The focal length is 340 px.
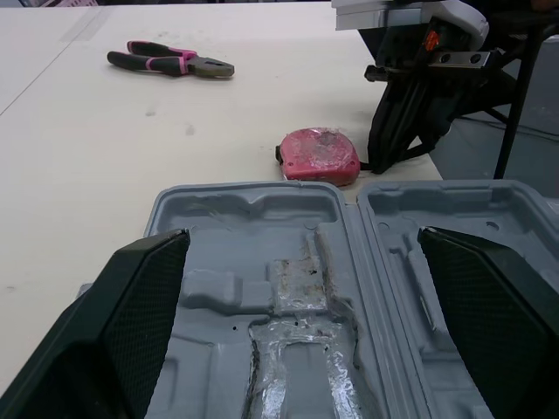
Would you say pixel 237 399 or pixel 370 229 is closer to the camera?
pixel 237 399

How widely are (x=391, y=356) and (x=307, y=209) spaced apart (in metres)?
0.103

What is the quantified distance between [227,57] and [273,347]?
0.372 metres

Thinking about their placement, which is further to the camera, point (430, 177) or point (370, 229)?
point (430, 177)

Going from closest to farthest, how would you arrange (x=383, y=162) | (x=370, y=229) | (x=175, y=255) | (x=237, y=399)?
(x=175, y=255)
(x=237, y=399)
(x=370, y=229)
(x=383, y=162)

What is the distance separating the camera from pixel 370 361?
0.146m

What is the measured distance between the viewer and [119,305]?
0.060 meters

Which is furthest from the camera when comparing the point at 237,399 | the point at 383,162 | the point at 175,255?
the point at 383,162

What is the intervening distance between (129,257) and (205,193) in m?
0.149

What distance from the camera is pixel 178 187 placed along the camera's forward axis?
0.712 ft

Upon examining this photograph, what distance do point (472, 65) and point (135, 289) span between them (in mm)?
219

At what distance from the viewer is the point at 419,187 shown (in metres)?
0.213

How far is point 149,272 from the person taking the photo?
72 mm

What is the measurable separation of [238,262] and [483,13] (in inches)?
8.29

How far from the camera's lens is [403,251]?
195 millimetres

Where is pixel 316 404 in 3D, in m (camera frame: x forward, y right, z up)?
(0.148, 0.017, -0.084)

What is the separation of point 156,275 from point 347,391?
0.383 feet

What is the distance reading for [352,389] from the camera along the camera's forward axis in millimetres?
152

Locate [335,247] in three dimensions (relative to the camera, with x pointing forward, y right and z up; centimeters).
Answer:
(18.8, 3.2, -2.0)

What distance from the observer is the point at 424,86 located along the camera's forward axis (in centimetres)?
22.6

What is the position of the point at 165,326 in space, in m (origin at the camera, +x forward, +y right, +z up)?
(0.081, -0.026, -0.027)

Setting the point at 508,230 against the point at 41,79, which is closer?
the point at 508,230

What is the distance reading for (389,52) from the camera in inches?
9.00
